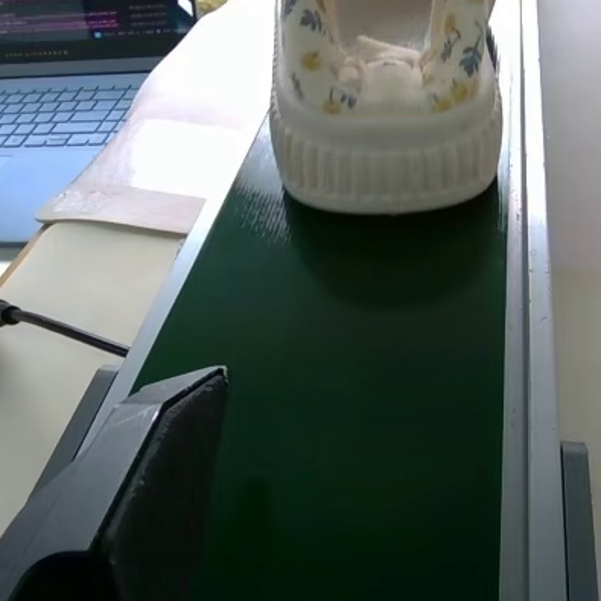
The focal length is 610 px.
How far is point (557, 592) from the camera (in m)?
0.087
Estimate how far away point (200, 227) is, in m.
0.165
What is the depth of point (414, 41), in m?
0.158
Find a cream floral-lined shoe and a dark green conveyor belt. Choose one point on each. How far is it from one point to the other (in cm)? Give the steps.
Cream floral-lined shoe: pixel (384, 128), depth ≈ 14.1 cm
Dark green conveyor belt: pixel (356, 327), depth ≈ 13.5 cm
Difference in the image plane ≈ 4.8 cm
Depth difference = 14.1 − 13.5 = 0.6 cm
Straight-line distance = √(difference in the image plane² + depth difference²) = √(4.8² + 0.6²) = 4.8 cm
